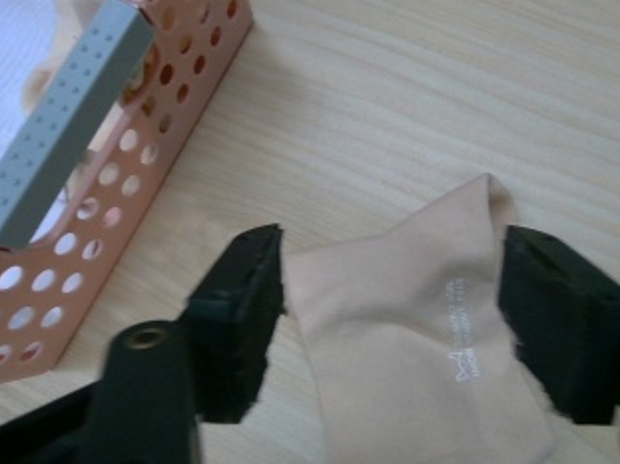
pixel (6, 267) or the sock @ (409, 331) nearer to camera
Pixel (6, 267)
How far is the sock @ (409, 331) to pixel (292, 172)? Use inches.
3 inches
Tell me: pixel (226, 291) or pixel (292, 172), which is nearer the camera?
Pixel (226, 291)
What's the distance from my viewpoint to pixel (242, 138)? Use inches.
8 inches
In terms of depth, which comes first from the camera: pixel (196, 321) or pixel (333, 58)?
Pixel (196, 321)
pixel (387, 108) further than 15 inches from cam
No
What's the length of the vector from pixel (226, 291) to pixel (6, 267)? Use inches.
4 inches
